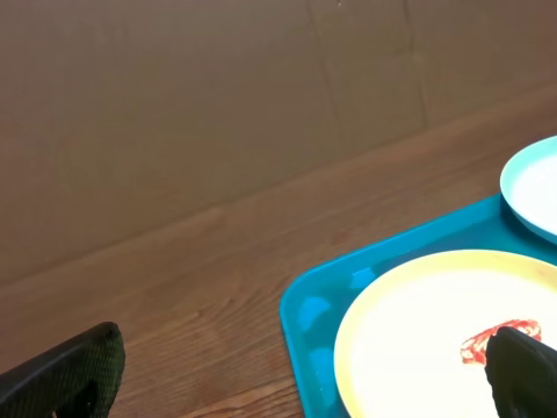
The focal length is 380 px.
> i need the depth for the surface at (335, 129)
About 615 millimetres from the camera.
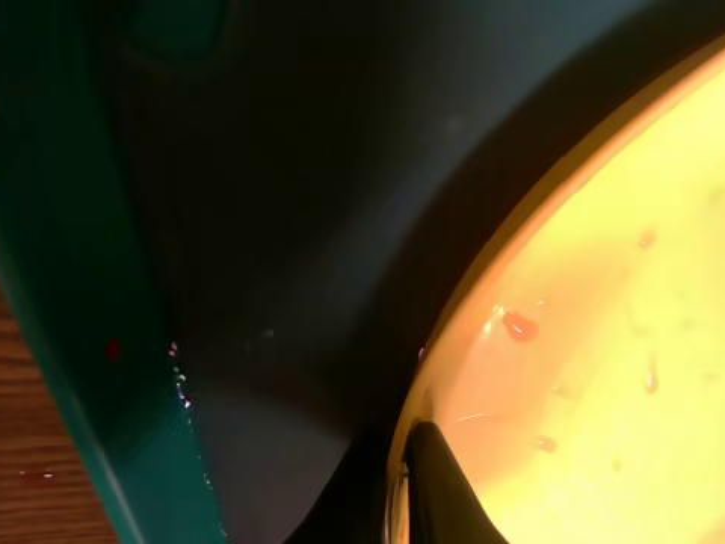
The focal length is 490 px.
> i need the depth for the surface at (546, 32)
About 65 millimetres from the camera.
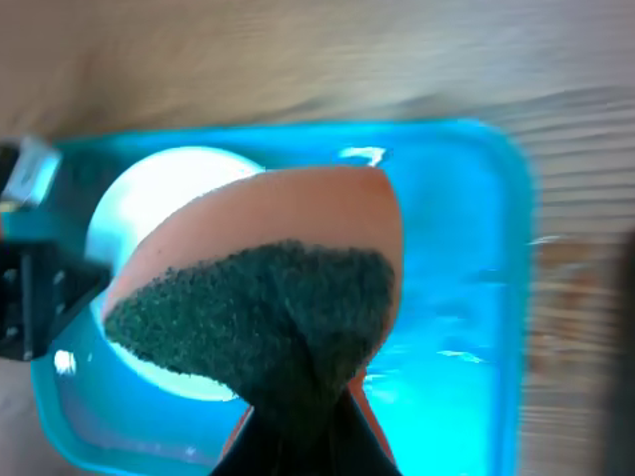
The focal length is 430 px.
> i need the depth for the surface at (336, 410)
About 74 millimetres from the camera.
